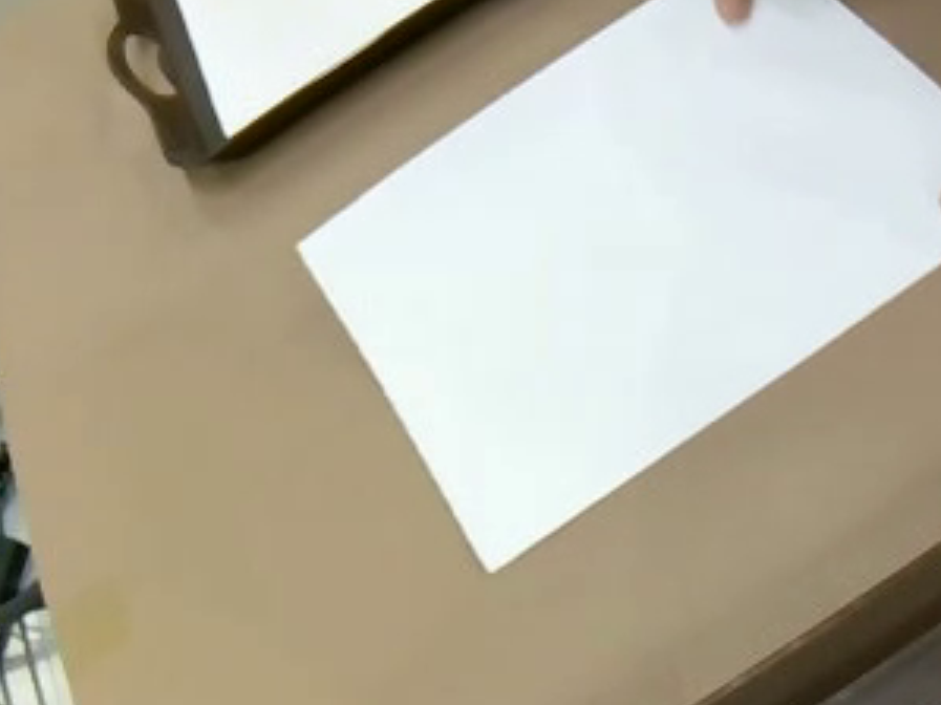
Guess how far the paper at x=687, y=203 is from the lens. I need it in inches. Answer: 20.7 in.
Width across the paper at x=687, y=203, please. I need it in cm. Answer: Somewhere near 30.2 cm.
